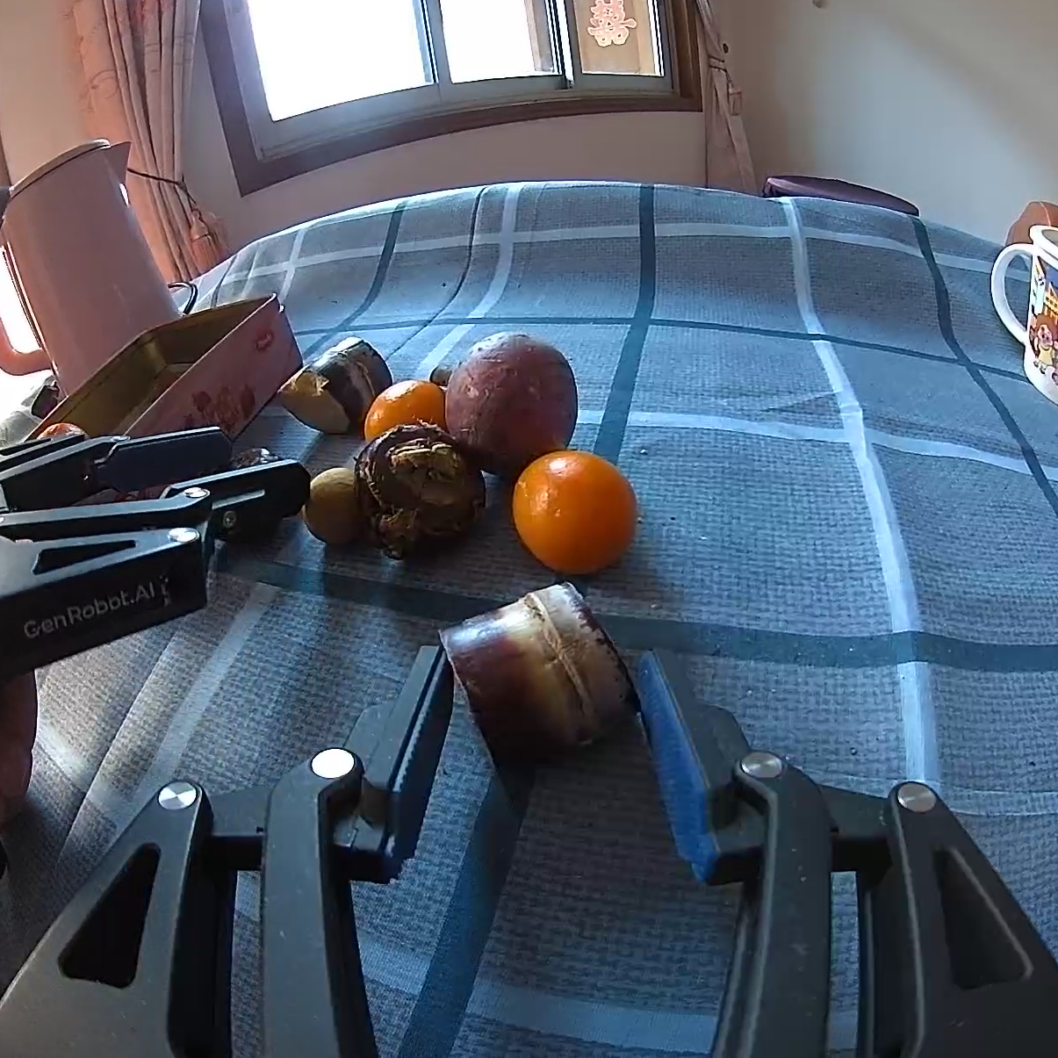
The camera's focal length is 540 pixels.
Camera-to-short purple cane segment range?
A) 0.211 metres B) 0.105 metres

B) 0.105 metres

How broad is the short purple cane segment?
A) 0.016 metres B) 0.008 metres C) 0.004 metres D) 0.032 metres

D) 0.032 metres

